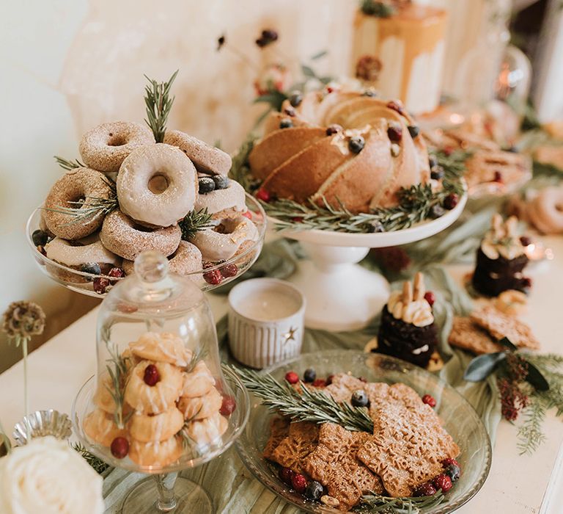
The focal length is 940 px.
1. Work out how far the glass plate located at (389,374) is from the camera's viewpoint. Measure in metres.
The depth is 1.132 m.
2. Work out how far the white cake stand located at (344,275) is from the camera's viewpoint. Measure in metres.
The depth is 1.286 m.
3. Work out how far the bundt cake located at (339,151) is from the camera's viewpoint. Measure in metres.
The depth is 1.144 m.
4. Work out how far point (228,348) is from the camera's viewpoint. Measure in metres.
The depth is 1.192 m.
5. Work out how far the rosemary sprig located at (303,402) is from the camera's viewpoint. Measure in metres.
The depth is 1.018 m.
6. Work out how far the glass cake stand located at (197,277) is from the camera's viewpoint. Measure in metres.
The depth is 0.952 m.
